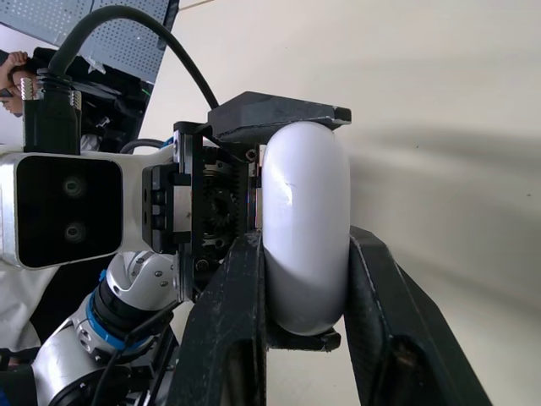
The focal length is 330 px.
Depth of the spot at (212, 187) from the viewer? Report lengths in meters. It's roughly 0.154 meters from the lens.
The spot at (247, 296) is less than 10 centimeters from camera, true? yes
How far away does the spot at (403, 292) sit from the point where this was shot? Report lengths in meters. It's about 0.064 meters away.
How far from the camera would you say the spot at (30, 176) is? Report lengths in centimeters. Maybe 11.7 centimeters.
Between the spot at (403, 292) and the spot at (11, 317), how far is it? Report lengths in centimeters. Around 84.0 centimeters.
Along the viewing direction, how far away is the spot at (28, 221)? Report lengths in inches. 4.6 inches from the camera.
